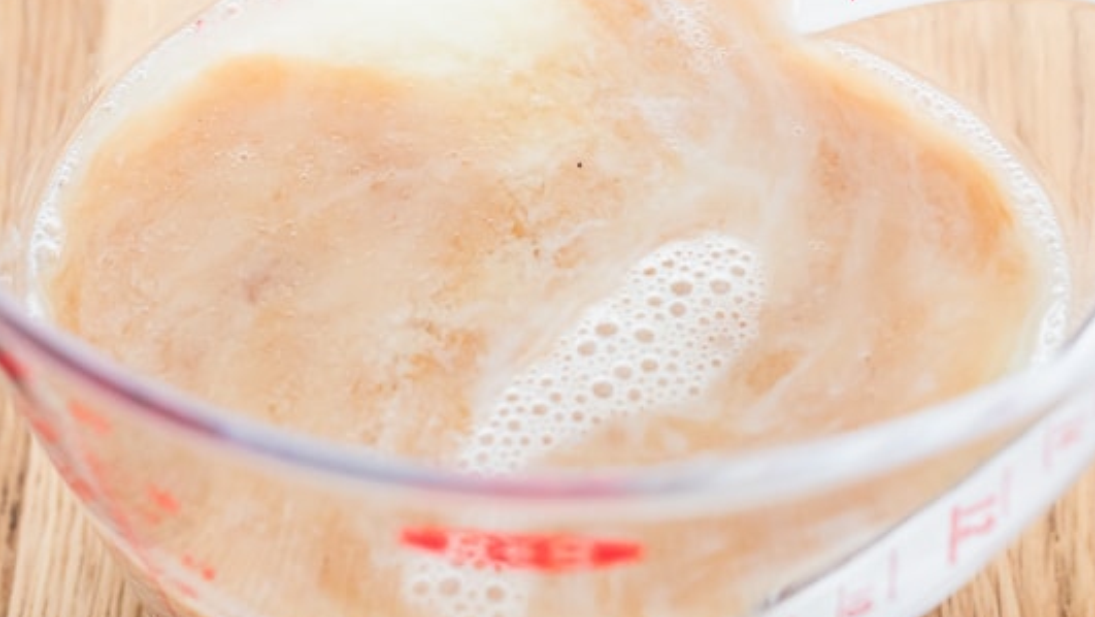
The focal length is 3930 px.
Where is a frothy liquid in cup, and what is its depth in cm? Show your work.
Pixel: (524, 310)
Edges: (153, 576), (873, 58)
Size in the image = sqrt((873 - 153)^2 + (576 - 58)^2) = 887 px
Physical size ≈ 8.4 cm
Distance from the camera = focal length * physical size / size in the image = 3930 * 8.4 / 887 = 37.2 cm
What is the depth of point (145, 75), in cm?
38.8
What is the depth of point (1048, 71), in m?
0.378
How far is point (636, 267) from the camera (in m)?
0.373
